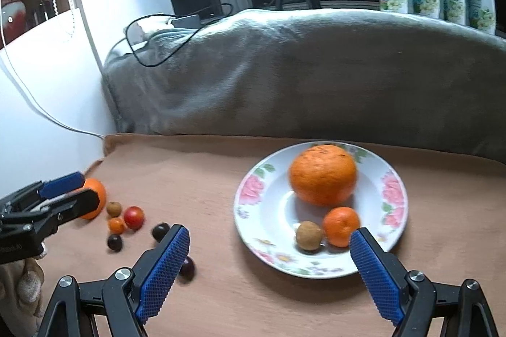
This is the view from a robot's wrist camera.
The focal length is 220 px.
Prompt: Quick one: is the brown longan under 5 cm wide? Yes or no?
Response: yes

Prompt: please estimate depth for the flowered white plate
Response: The camera is 25.7 cm from the flowered white plate.

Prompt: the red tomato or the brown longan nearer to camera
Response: The brown longan, it seems.

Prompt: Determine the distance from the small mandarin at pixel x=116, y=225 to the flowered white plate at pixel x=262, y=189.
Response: Just about 21.8 cm.

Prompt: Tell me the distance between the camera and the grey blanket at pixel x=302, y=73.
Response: 24.6 cm.

